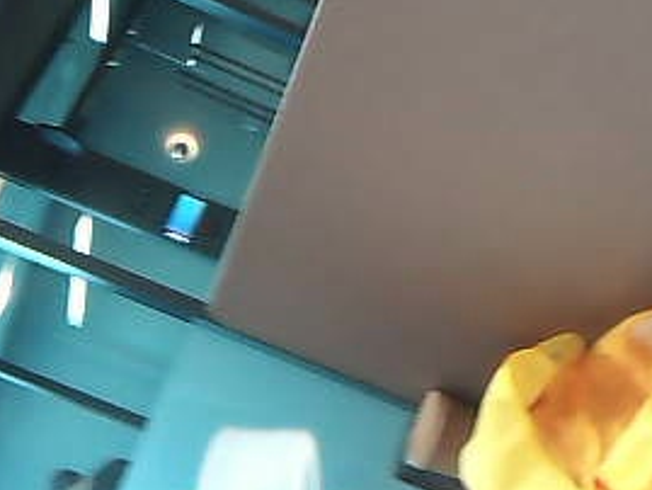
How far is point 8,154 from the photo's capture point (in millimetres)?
5149

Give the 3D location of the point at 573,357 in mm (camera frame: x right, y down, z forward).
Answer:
(183, 83, 825)

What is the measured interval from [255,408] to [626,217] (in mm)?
2450

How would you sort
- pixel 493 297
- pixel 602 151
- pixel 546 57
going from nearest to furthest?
pixel 546 57 → pixel 602 151 → pixel 493 297

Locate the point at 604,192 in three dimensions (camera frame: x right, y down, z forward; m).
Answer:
(0.174, -0.032, 0.684)

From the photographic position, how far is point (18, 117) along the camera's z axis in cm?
516.7

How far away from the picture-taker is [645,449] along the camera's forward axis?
28.97 inches

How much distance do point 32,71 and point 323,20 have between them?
4.859 metres

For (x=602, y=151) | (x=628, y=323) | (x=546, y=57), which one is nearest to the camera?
(x=546, y=57)

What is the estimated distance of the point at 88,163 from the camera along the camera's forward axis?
16.946ft

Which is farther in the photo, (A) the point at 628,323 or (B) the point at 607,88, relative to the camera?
(A) the point at 628,323

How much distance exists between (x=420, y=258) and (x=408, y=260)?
1.5 cm

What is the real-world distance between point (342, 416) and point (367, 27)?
99.00 inches

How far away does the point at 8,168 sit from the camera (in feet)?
16.846

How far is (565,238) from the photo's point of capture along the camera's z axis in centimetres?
75.0

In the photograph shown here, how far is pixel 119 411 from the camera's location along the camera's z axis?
178.52 inches

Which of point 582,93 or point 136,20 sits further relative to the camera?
point 136,20

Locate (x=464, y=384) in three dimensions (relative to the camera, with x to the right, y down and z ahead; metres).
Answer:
(0.131, 0.131, 1.063)

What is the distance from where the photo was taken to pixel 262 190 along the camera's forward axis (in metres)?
0.833

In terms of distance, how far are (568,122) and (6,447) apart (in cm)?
413.9

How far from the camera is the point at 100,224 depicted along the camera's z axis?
16.701 feet

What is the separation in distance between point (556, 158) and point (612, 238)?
0.307 ft

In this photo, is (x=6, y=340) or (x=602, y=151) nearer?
(x=602, y=151)
